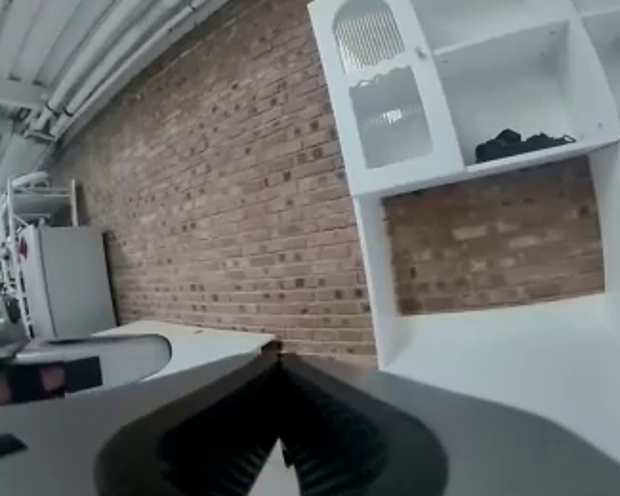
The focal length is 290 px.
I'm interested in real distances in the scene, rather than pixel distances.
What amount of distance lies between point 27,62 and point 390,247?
305.6 cm

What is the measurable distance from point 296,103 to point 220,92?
1.623 ft

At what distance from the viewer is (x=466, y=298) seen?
38.70 inches

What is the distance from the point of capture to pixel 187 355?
3.965ft

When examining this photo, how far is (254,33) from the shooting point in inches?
47.91

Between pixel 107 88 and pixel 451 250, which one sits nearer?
pixel 451 250

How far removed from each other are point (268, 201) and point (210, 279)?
0.573 meters

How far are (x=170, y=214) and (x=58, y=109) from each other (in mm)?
1642

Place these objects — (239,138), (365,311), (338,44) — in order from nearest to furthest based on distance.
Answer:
(338,44) < (365,311) < (239,138)

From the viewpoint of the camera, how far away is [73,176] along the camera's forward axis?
231.7 centimetres

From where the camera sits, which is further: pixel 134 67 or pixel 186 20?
pixel 134 67

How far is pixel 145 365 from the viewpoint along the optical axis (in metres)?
0.166

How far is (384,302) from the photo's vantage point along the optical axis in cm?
89.4

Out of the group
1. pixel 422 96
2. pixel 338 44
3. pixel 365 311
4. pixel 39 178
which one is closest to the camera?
pixel 422 96

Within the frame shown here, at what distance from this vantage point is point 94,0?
1.188 meters

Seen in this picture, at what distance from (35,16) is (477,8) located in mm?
2611

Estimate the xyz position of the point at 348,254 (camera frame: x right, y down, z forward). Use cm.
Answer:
(15.3, 2.8, 116.1)

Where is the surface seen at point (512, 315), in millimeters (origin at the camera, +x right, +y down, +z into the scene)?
(675, 237, 878)

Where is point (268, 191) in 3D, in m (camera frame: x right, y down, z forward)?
(-0.191, -0.258, 1.292)

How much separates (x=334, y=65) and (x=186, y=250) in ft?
4.240

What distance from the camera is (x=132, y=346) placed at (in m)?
0.164

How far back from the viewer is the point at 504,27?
0.713 m
